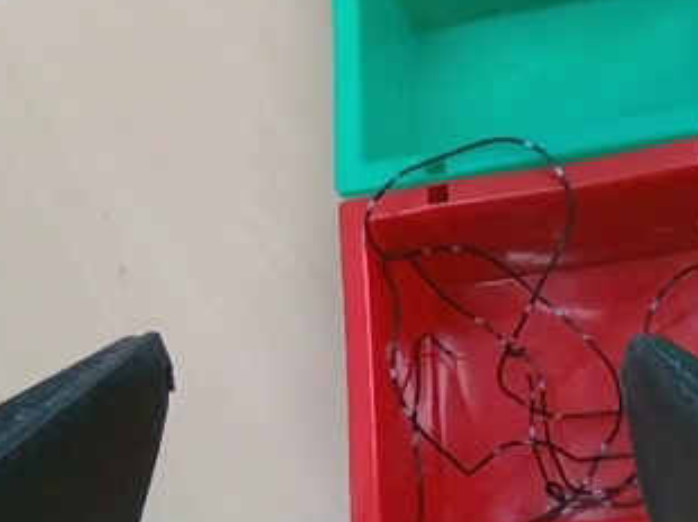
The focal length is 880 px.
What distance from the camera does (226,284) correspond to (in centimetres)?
39.1

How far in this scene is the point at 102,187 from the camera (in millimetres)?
431

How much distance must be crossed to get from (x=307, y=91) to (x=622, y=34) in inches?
5.63

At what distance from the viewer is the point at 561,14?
374mm

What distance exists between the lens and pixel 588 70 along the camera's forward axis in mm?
362

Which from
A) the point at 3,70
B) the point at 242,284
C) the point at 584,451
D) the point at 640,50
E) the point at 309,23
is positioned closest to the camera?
the point at 584,451

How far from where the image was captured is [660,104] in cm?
34.6

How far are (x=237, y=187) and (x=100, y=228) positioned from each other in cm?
7.1

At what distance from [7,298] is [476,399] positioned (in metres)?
0.23

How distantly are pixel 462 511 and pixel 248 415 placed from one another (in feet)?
0.32

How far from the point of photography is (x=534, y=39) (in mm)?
375

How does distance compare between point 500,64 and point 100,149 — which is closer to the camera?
point 500,64

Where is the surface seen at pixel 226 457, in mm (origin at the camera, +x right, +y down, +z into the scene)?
(-49, 80, 365)

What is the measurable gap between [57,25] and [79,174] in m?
0.09

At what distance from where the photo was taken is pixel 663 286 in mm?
322

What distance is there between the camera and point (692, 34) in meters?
0.35

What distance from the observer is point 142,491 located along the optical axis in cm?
14.4

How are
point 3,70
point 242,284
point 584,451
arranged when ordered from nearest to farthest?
point 584,451, point 242,284, point 3,70

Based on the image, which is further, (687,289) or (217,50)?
(217,50)

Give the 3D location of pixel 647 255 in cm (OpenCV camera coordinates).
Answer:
(11.2, -0.2, 32.2)

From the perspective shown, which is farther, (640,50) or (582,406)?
(640,50)

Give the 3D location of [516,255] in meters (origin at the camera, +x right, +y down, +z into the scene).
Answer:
(0.061, -0.002, 0.318)

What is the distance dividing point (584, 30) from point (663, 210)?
118 mm
